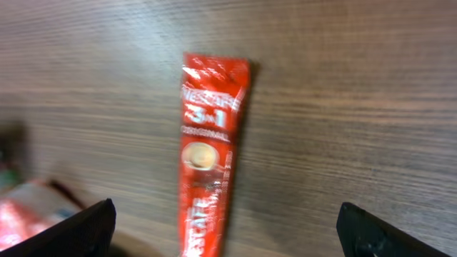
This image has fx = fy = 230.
Input: How far across, left or right, is the red pouch at column 216, row 76 from the jaws, in cm?
Output: The arm's lateral step to align the jaws with the red pouch at column 216, row 76 is 0.5 cm left.
Input: Could you estimate how far the red pouch at column 216, row 76 is from the camera, in cm?
Output: The distance from the camera to the red pouch at column 216, row 76 is 11.5 cm.
